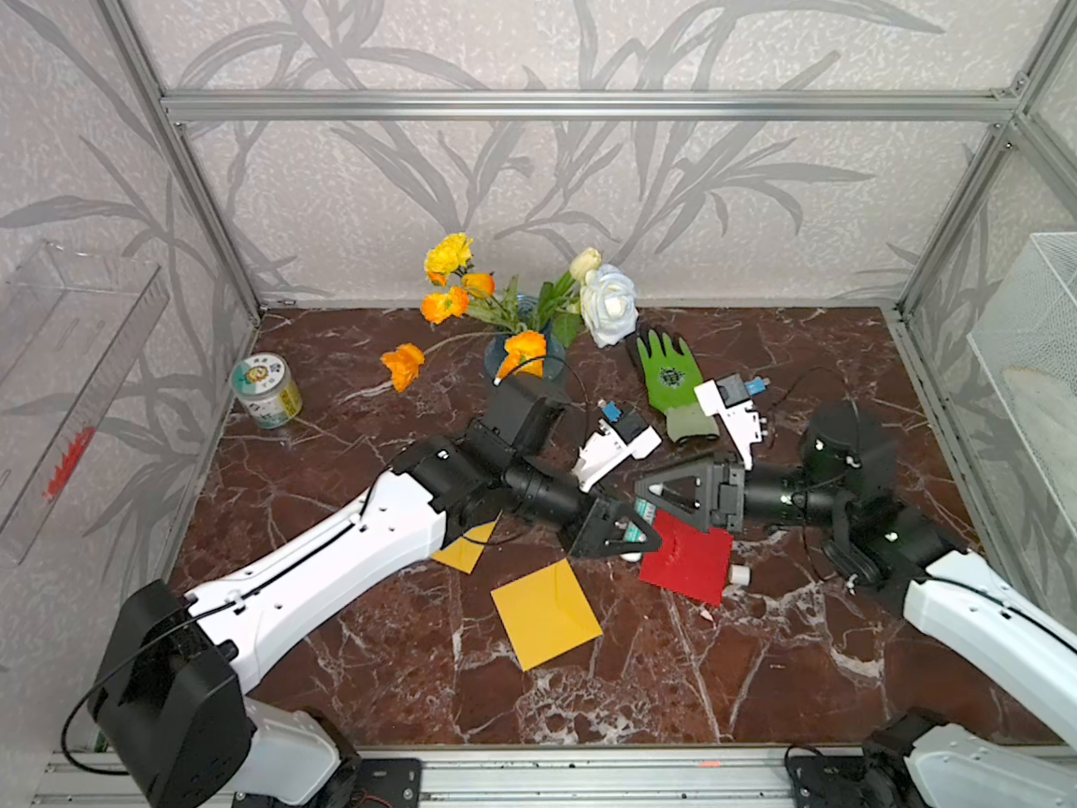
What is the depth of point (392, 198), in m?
1.11
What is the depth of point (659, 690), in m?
0.82
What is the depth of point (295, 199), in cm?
109.9
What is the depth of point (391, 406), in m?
1.10
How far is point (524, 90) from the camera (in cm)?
96.5
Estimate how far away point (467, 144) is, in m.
1.03
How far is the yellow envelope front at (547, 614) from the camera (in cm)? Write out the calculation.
Actual size ≈ 10.7 cm
Edge pixels: (530, 574), (564, 653)
Apparent size = √((564 - 530)² + (653 - 574)²) = 86 px
Focal length ≈ 690 px
Distance from the camera = focal length · actual size / apparent size = 690 · 10.7 / 86 = 85.8 cm
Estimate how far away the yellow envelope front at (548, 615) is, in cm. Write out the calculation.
Actual size ≈ 11.2 cm
Edge pixels: (508, 632), (588, 598)
Apparent size = √((588 - 508)² + (632 - 598)²) = 87 px
Distance from the camera = focal length · actual size / apparent size = 690 · 11.2 / 87 = 88.8 cm
